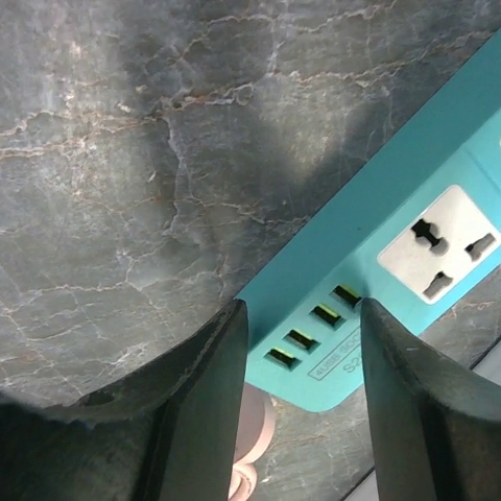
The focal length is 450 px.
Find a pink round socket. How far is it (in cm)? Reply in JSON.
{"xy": [256, 411], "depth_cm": 17.0}
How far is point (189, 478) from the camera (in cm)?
7.7
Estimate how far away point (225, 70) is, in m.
0.13
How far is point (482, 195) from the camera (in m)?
0.14
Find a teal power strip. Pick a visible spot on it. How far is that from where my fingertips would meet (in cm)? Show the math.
Where the fingertips would meet: at (301, 308), depth ≈ 14.9 cm
Teal power strip: at (443, 151), depth ≈ 13.2 cm
Ahead = object depth − fingertip depth = 13.2 − 14.9 = -1.7 cm
Right of the fingertips ≈ 4.2 cm
Down from the fingertips ≈ -4.8 cm
Total distance = √(ahead² + right² + down²) = √((-1.7)² + 4.2² + (-4.8)²) = 6.6 cm
